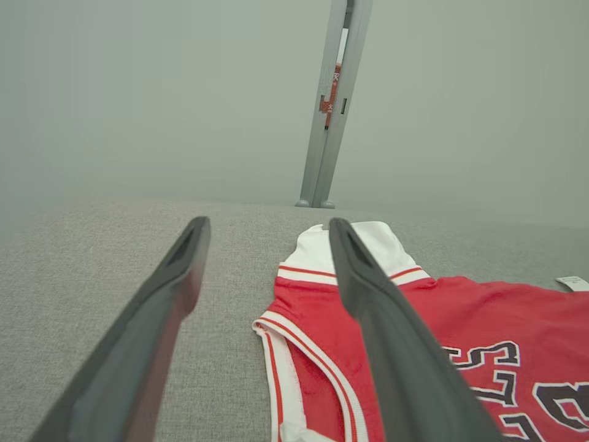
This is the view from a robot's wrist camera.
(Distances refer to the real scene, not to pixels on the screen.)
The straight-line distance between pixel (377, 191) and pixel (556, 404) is 627 millimeters.
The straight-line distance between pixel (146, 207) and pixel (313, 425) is 344 millimeters.
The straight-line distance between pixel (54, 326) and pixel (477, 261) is 463 millimeters.
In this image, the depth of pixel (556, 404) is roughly 240 millimeters.
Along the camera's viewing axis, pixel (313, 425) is 200 millimeters out.
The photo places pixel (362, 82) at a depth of 680 millimeters.
